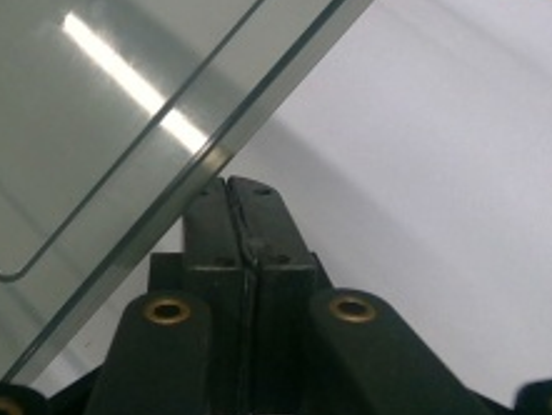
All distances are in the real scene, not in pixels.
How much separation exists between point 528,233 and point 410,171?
3.2cm

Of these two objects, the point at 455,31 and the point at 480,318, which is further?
the point at 455,31

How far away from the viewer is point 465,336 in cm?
13.5

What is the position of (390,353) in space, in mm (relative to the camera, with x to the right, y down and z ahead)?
(13, 17, 66)

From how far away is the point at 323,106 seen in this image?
15.3 cm

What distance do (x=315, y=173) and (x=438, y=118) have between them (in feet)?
0.13

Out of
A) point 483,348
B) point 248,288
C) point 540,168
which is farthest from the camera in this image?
point 540,168

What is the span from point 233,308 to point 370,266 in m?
0.07

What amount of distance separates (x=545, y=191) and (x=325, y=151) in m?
0.06

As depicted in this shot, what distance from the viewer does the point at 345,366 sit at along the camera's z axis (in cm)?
6.3

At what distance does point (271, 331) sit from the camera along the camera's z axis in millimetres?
79

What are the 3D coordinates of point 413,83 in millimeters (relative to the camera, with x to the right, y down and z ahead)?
(38, -35, 162)

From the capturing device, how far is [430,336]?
0.13m

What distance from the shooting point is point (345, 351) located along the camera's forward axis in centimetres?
6.5

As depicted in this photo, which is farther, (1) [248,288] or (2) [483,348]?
(2) [483,348]

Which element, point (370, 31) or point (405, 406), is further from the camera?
point (370, 31)

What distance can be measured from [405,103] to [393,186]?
27 mm

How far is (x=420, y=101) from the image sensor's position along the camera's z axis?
0.526 ft

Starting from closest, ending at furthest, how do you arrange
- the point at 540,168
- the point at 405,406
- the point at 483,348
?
1. the point at 405,406
2. the point at 483,348
3. the point at 540,168

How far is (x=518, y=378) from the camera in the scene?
133 mm

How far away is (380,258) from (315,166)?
0.03 metres

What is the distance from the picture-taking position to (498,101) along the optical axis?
16.6 centimetres

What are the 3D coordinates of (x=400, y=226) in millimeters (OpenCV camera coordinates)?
(30, 5, 143)
